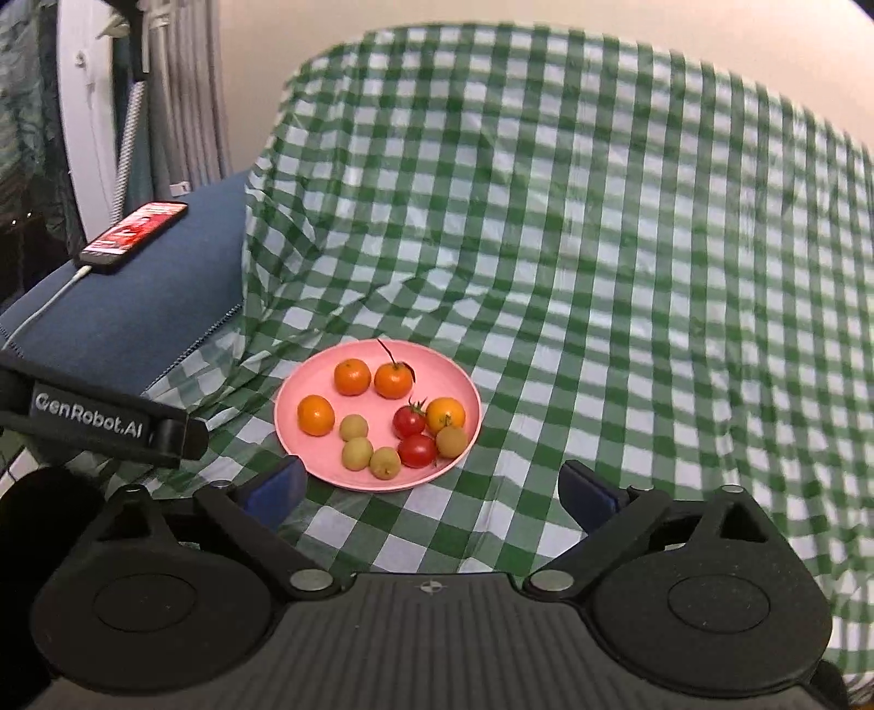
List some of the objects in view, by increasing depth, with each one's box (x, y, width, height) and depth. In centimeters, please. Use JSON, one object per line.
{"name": "blue cushion", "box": [0, 174, 246, 220], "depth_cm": 30.9}
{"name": "smartphone", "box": [74, 202, 114, 71], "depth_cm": 31.6}
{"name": "green olive", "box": [369, 447, 32, 33], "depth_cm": 33.6}
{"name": "green olive", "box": [435, 426, 34, 33], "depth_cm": 34.1}
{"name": "red tomato", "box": [397, 433, 40, 36], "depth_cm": 34.3}
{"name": "green olive", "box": [341, 437, 33, 34], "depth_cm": 34.3}
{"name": "orange tomato", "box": [297, 395, 38, 41], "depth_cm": 36.3}
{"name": "green olive", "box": [339, 414, 30, 28], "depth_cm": 36.3}
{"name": "red tomato", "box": [392, 401, 35, 38], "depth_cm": 36.4}
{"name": "orange tomato", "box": [426, 397, 40, 37], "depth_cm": 36.5}
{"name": "orange tomato", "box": [334, 358, 37, 38], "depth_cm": 40.8}
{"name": "orange tomato", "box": [373, 362, 41, 37], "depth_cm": 40.8}
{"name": "pink plate", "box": [274, 339, 208, 153], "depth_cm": 43.5}
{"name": "green checkered tablecloth", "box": [145, 25, 729, 664], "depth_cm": 54.4}
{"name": "gray curtain", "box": [149, 0, 81, 198], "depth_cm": 75.3}

